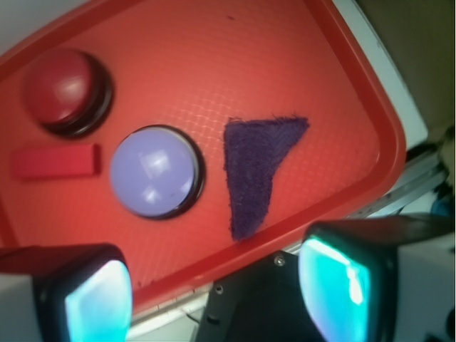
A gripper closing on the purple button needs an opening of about 78 mm.
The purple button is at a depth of 192 mm.
